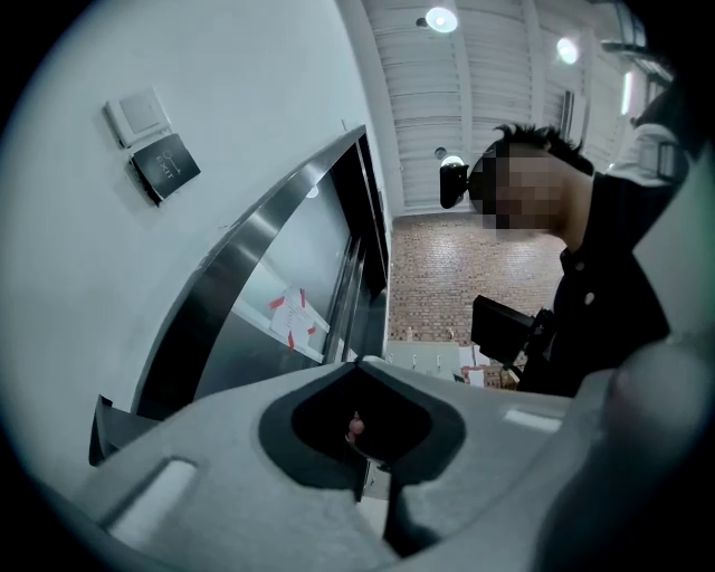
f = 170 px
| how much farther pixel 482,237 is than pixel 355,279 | 1.88 m |
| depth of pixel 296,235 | 0.80 m |
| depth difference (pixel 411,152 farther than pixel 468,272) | 0.68 m |
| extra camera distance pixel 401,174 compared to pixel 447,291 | 1.12 m |
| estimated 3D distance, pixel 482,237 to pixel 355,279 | 3.70 m |
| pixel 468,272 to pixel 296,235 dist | 3.27 m |
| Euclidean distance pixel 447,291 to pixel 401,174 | 3.25 m |
